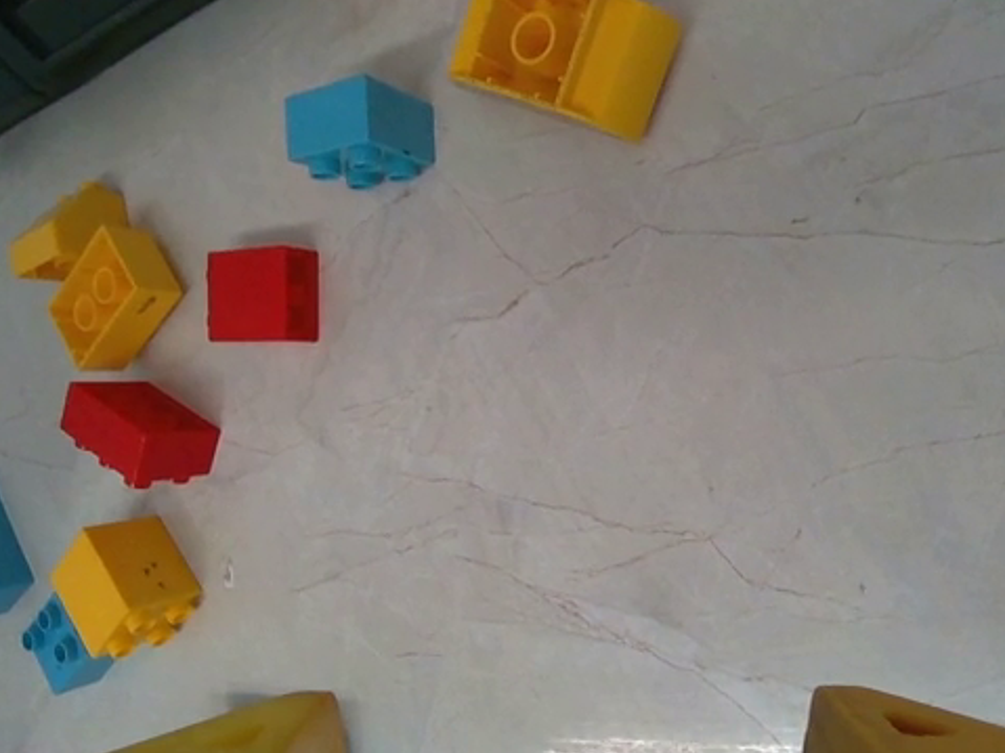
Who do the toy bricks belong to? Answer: I can't tell from the photo who owns the bricks.
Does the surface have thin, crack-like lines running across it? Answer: Yes, thin vein-like lines run across the pale surface.
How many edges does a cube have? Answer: Twelve edges
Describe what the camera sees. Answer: Red, yellow and blue toy bricks are scattered over a pale, marble-like surface, mostly towards the left and top. The tips of two yellow gripper fingers show at the bottom edge, and something dark fills the top left corner.
Compare the depth of the red brick at (263, 296) and the yellow brick at (567, 49); which is closer to the camera? Answer: yellow brick
